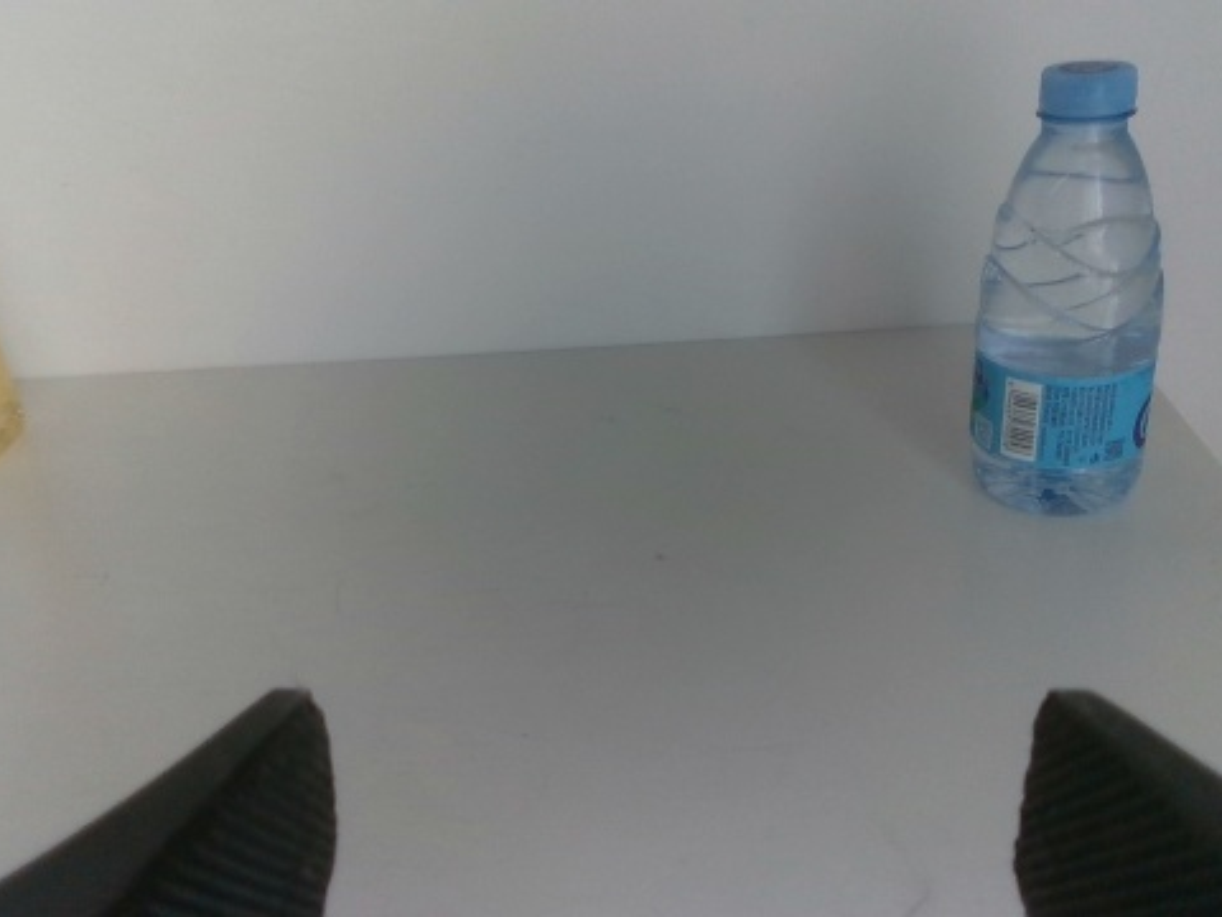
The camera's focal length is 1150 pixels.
- What's the end-to-end length of the bottle at (1070, 309) in mm? No need to be exact.
- 165 millimetres
- Camera-to-colourful label at (1055, 421) range in mm? No need to be exact.
- 418 millimetres
